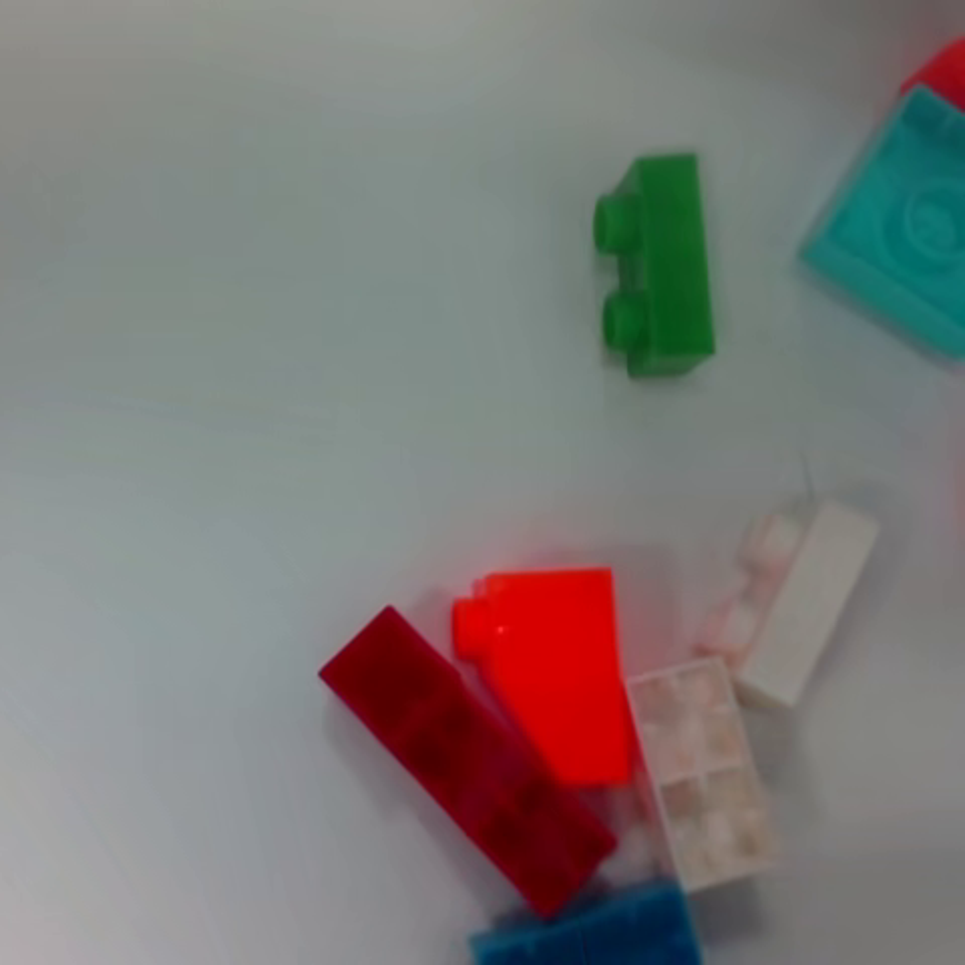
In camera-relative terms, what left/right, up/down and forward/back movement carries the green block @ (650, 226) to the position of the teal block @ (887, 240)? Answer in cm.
3.9 cm right, 0.1 cm down, 0.5 cm forward.
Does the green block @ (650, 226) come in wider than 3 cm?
No.
